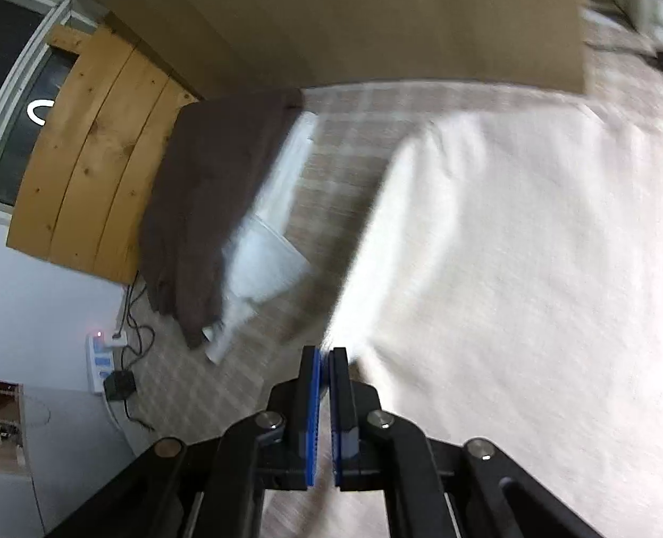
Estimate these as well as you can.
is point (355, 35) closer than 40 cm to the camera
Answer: yes
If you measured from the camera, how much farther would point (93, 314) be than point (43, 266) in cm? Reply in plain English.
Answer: 8.9 cm behind.
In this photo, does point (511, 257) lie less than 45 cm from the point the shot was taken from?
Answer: yes
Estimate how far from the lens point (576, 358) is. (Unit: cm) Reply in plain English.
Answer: Around 14.6 cm.
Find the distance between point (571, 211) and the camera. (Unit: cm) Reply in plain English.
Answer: That's 16.4 cm.
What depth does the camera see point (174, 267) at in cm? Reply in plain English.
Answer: It's about 34.3 cm away.
